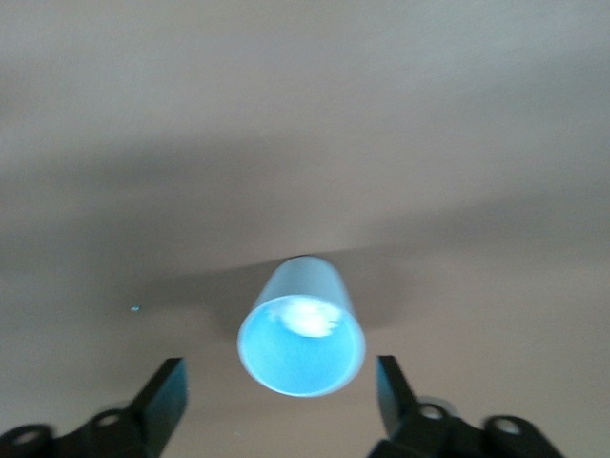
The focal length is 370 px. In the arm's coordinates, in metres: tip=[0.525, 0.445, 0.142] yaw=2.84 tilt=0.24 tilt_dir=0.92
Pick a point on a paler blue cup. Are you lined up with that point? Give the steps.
Paler blue cup: pixel (301, 338)
Spot straight below the gripper: (298, 288)
Offset right in the image ≈ -0.002 m
Offset up in the image ≈ -0.061 m
Image right, in the arm's axes = (cos(yaw), sin(yaw)) = (cos(2.84), sin(2.84)) = (-0.955, 0.297)
Image up, in the arm's axes = (-sin(yaw), cos(yaw)) = (-0.297, -0.955)
Move = offset right × image right + offset up × image up = -0.002 × (-0.955, 0.297) + (-0.061) × (-0.297, -0.955) = (0.020, 0.058) m
New position = tip + move = (0.525, 0.445) + (0.020, 0.058) = (0.545, 0.503) m
Distance to move = √(0.020² + 0.058²) = 0.061 m
Lined up (within 0.02 m)? 0.061 ≥ 0.02, so no
